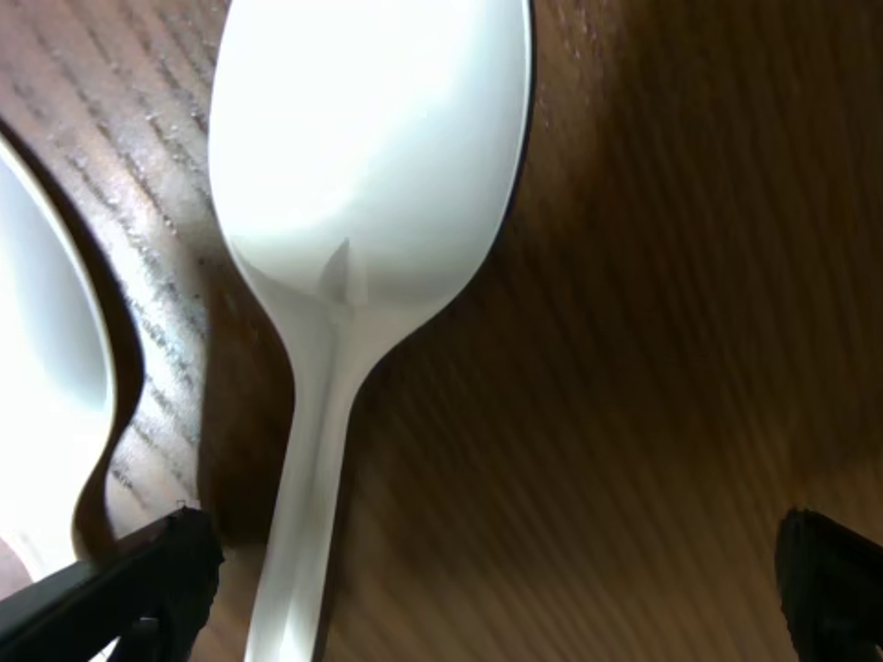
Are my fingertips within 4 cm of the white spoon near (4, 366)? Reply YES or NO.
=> NO.
